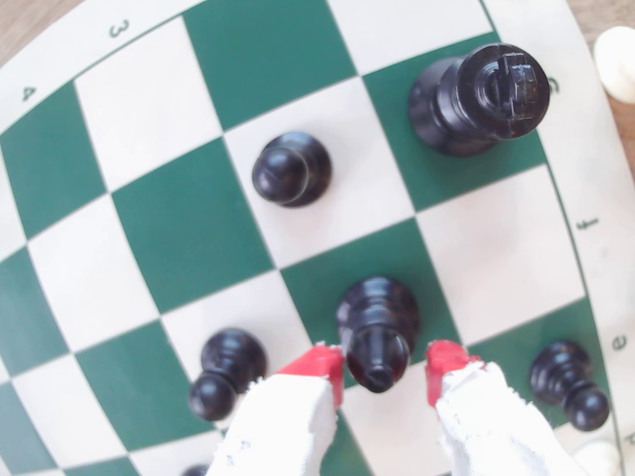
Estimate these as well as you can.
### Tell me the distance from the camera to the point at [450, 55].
127 millimeters

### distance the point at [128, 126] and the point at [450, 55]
87 millimeters

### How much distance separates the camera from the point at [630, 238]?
129 millimeters

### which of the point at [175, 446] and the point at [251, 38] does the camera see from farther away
The point at [175, 446]

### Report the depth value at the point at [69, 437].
158 millimeters

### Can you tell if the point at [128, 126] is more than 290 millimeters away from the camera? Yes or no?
No

